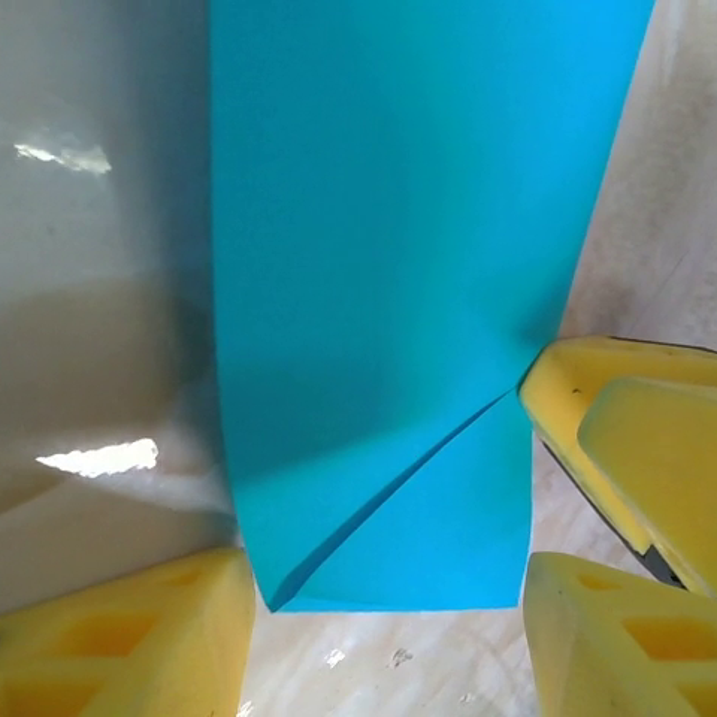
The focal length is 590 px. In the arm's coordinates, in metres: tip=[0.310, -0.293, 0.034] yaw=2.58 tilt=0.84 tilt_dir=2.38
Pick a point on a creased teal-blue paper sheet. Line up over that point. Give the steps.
Creased teal-blue paper sheet: pixel (411, 148)
Going straight down, the gripper lands at: (323, 523)
Error right in the picture ~ 0.023 m
Error up in the picture ~ 0.058 m
Picture right, in the arm's axes = (cos(yaw), sin(yaw)) = (cos(2.58), sin(2.58)) = (-0.846, 0.533)
Picture up, in the arm's axes = (-sin(yaw), cos(yaw)) = (-0.533, -0.846)
Move = error right * picture right + error up * picture up = 0.023 * (-0.846, 0.533) + 0.058 * (-0.533, -0.846) = (-0.050, -0.037) m
Target = tip + move = (0.310, -0.293) + (-0.050, -0.037) = (0.260, -0.330) m
Distance to move = sqrt((-0.050)**2 + (-0.037)**2) = 0.062 m
Lined up before the move (within 0.02 m)? 0.062 >= 0.02, so no
